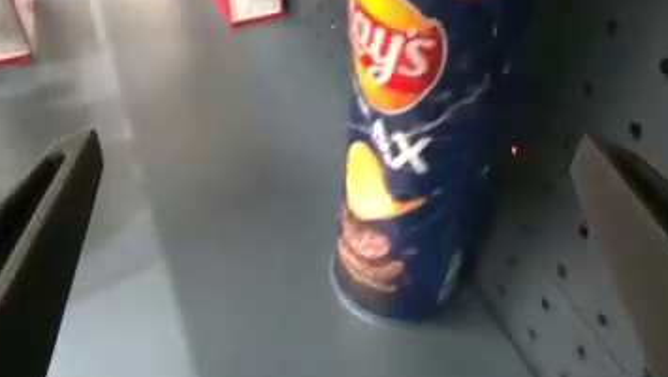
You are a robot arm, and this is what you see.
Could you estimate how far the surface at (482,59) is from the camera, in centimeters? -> 23.3 centimeters
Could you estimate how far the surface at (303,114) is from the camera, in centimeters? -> 41.6 centimeters
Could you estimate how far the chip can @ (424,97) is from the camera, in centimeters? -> 24.4 centimeters
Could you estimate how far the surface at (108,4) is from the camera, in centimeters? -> 51.7 centimeters
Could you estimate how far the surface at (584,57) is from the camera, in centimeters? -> 24.0 centimeters
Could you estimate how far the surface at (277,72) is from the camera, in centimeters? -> 44.9 centimeters
